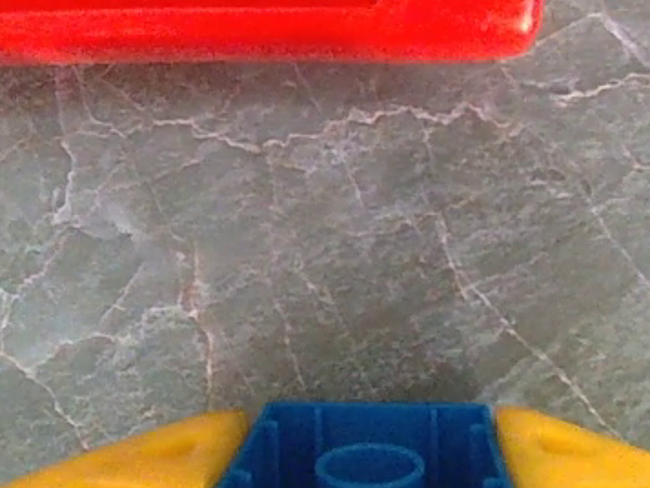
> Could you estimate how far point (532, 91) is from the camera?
9.5 cm
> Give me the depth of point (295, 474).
9.7 cm
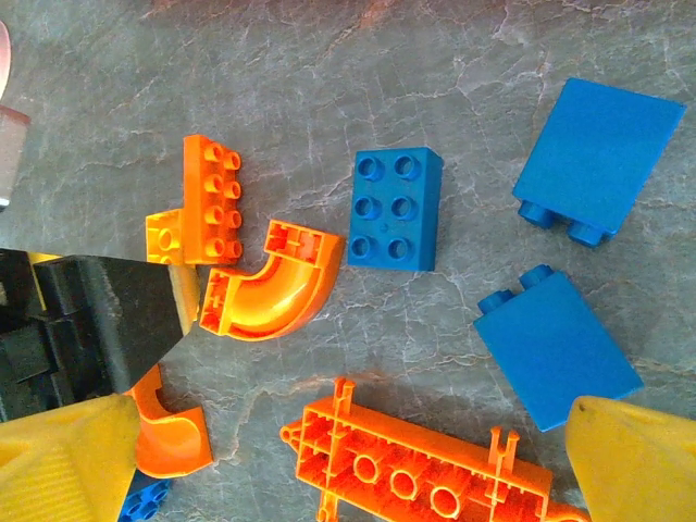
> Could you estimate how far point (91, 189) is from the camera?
31.0 cm
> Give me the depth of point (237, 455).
22.9 cm
